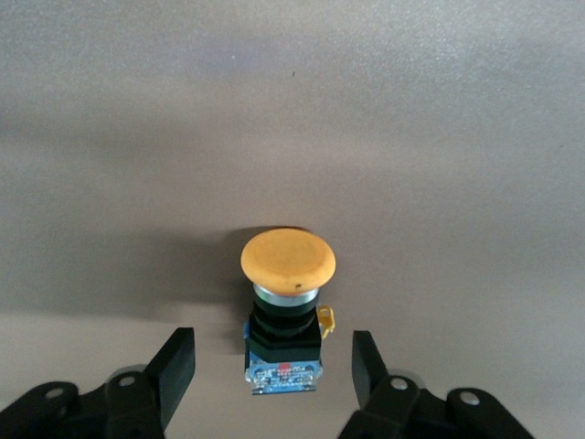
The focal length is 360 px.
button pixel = (285, 312)
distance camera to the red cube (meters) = not visible
